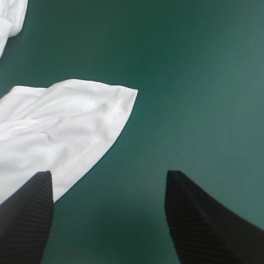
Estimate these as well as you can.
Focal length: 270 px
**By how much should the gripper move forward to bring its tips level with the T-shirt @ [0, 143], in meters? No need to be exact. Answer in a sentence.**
The along-axis distance from the fingertips to the T-shirt @ [0, 143] works out to 0.13m.

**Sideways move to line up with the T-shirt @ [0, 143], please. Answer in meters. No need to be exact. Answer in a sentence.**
Taken left-right from the claw, the T-shirt @ [0, 143] is located 0.10m to the left.

